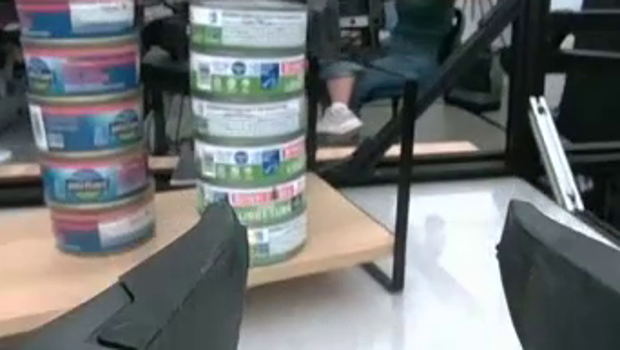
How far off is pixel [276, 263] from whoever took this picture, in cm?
Maybe 44.7 centimeters.
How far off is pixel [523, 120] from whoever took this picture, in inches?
29.0 inches from the camera.
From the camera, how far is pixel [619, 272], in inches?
It's about 3.0 inches away.
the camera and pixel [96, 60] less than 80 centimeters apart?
yep
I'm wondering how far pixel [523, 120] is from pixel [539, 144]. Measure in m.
Close to 0.040 meters.
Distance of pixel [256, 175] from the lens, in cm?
That's 42.0 centimeters.
